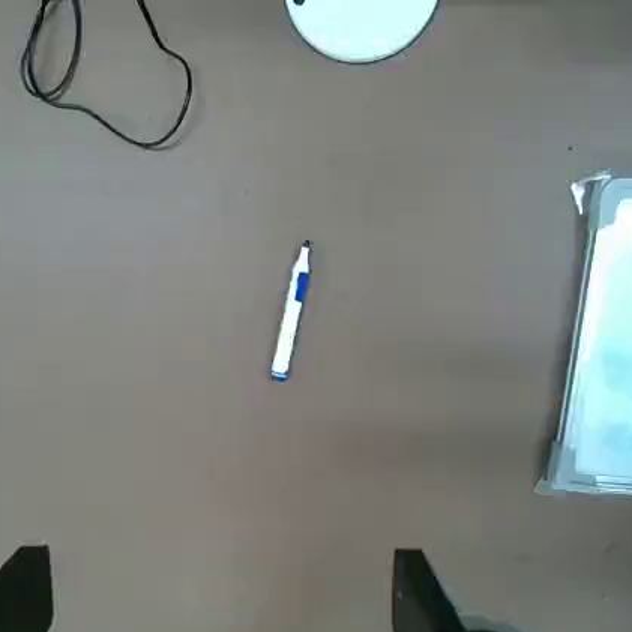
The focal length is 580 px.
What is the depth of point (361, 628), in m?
0.61
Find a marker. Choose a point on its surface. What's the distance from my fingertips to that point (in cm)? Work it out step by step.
Where the fingertips would meet: at (225, 557), depth ≈ 15.6 cm
Marker: at (302, 266), depth ≈ 55.6 cm
Forward = object depth − fingertip depth = 55.6 − 15.6 = 40.0 cm
Right of the fingertips ≈ 5.2 cm
Down from the fingertips ≈ -14.8 cm
Total distance = √(forward² + right² + down²) = √(40.0² + 5.2² + (-14.8)²) = 43.0 cm
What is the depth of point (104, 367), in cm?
59.0
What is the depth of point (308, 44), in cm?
52.9
